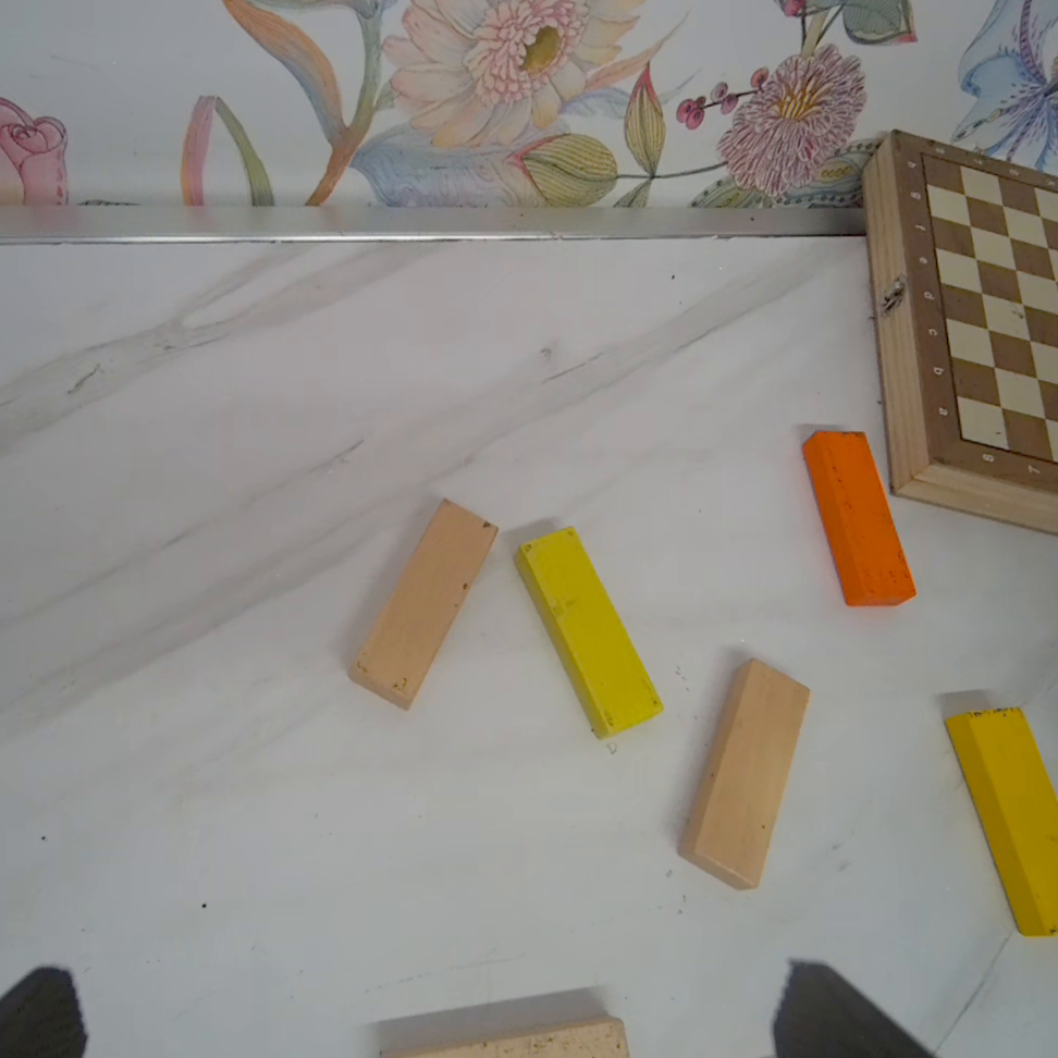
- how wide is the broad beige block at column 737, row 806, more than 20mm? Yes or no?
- yes
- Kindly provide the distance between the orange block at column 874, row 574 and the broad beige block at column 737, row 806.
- 138mm
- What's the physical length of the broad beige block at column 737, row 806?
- 89mm
